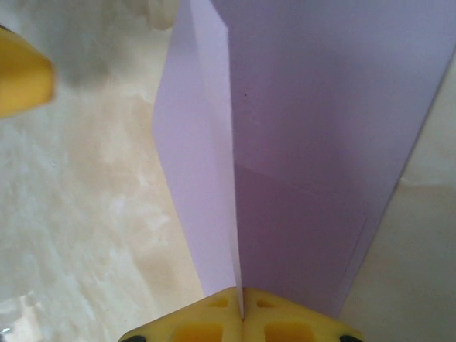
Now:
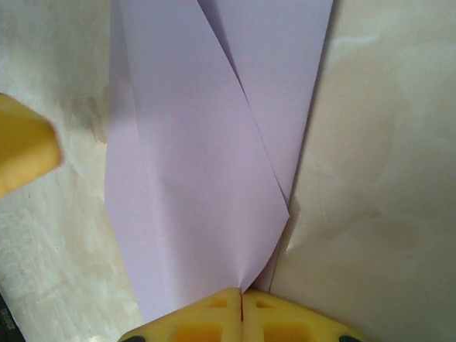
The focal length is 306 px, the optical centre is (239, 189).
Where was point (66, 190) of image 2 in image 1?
[85, 94]
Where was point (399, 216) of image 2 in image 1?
out of view
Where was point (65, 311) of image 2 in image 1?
[49, 242]
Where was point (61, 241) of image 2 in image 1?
[62, 158]
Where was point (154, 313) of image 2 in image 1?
[196, 222]
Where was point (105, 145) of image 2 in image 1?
[164, 33]
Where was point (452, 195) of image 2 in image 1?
out of view
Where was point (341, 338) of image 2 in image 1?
on the gripper
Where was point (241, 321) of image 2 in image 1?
on the gripper
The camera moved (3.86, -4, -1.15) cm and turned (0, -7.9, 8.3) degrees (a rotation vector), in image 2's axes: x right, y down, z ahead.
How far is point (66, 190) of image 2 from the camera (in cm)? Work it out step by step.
Same point in image 1: (85, 94)
Lens distortion: small
Corrected for the turn = (85, 94) rotated by (0, 7.9, -8.3) degrees = (124, 119)
Disparity in y = 119 - 190 = -71 px
Pixels from centre = 119 - 189 = -70 px
Depth = (focal length * move down - pixels from centre * move ahead) / disparity = (306 * (-4) - (-70) * (-1.15)) / (-71) = (-1224 - 80.5) / (-71) = -1304.5 / (-71) = 18.4 cm
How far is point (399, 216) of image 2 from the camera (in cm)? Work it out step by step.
Same point in image 1: out of view, so can't triangulate
Estimated depth ≈ 6.0 cm
